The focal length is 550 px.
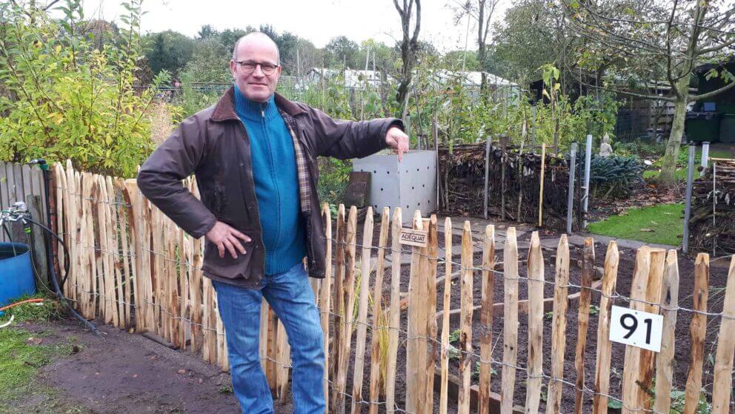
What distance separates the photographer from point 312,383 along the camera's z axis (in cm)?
256

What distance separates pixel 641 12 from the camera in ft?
30.3

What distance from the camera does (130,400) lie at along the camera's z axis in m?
3.22

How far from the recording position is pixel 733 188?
5664 millimetres

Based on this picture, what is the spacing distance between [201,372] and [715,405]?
2.81 meters

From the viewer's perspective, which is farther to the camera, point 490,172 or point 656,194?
point 656,194

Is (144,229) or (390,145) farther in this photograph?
(144,229)

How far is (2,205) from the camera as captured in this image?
201 inches

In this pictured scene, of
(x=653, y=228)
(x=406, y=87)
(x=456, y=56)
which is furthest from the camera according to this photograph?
(x=456, y=56)

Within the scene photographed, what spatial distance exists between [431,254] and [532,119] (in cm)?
681

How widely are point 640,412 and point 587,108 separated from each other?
1161cm

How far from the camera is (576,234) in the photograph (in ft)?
22.5

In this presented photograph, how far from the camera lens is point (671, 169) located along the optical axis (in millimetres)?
9891

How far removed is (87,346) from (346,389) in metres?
1.94

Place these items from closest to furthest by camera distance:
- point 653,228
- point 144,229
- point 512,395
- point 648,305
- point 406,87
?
point 648,305 < point 512,395 < point 144,229 < point 653,228 < point 406,87

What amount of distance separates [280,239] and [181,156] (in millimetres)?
558

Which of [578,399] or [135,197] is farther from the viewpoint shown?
[135,197]

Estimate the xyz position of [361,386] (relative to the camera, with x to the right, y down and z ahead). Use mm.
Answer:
(-29, 952, 2932)

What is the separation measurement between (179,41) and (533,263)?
32.2m

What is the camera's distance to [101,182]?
4.05 m

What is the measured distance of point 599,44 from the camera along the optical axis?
360 inches

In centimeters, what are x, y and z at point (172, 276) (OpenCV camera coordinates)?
(-131, 46, 370)

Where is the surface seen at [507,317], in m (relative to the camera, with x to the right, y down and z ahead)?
(0.58, 0.46, 2.28)
